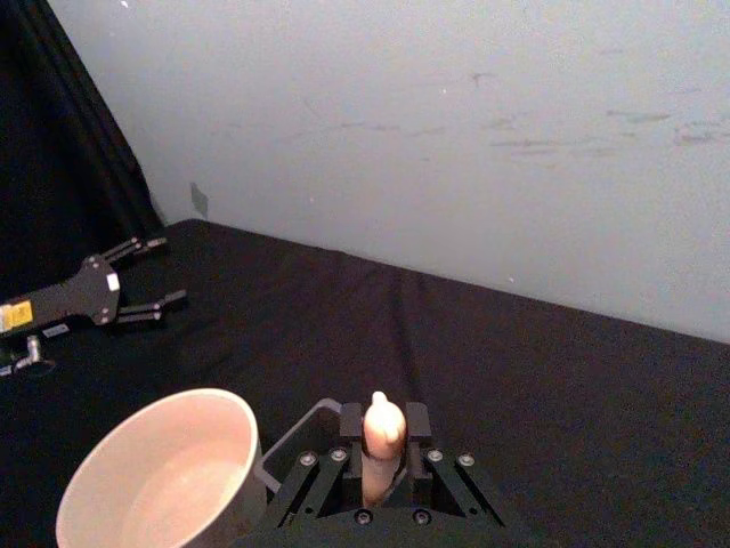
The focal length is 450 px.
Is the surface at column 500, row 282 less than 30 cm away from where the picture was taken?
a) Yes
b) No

b

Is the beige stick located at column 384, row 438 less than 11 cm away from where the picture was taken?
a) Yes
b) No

b

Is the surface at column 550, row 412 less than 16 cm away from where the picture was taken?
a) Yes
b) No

b

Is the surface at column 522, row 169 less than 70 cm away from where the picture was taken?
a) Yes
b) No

a

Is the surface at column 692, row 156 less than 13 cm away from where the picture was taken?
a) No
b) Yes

a

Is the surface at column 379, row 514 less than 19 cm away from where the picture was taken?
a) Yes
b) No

a

